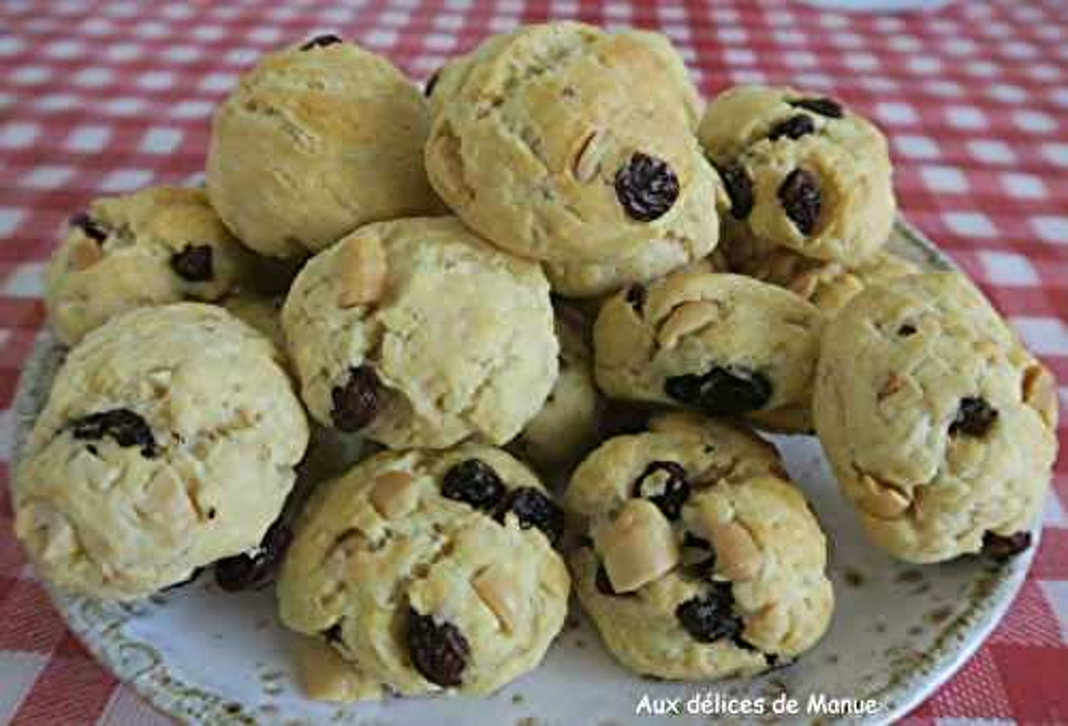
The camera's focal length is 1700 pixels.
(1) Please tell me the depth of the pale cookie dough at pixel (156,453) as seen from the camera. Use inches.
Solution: 10.5in, roughly.
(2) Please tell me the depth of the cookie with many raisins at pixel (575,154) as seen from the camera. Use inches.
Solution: 10.9in, roughly.
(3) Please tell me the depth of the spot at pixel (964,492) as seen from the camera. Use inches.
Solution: 10.7in, roughly.
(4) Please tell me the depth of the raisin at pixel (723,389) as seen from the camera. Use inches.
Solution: 11.5in, roughly.
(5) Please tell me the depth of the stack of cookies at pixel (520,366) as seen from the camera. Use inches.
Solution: 11.1in, roughly.
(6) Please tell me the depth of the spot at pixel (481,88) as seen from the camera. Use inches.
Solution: 11.2in, roughly.
